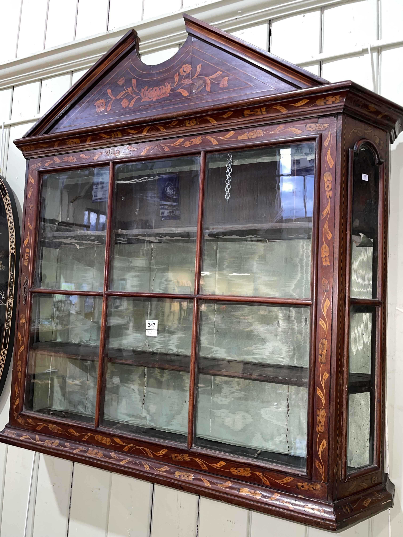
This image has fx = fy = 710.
(1) How long does the canted corner side panel @ 371,472 measure from end to end? A rough figure will do.
Solution: Approximately 80 cm.
(2) Which would be longer on a tape measure, the metal chain or the wooden glazing bar @ 196,305?
Solution: Looks like the wooden glazing bar.
(3) What's the camera depth reading for the wooden shelf @ 182,363? A rough figure will do.
Solution: The depth is 162 cm.
(4) Looking at this picture, how long is the wooden shelf @ 182,363? A rough figure will do.
Solution: That's around 62 cm.
